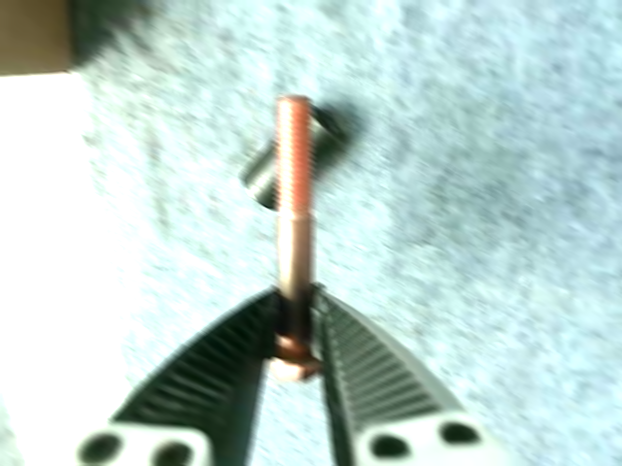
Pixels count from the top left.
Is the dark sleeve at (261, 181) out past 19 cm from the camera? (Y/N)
N
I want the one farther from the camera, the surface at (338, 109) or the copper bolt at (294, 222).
The surface at (338, 109)
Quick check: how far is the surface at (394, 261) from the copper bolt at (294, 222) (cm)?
5.7 cm
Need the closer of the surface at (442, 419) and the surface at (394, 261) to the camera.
The surface at (442, 419)
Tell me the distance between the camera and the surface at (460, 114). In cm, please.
14.2 cm
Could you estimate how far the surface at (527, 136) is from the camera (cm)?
14.0 cm
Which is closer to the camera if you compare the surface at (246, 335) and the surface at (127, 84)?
The surface at (246, 335)
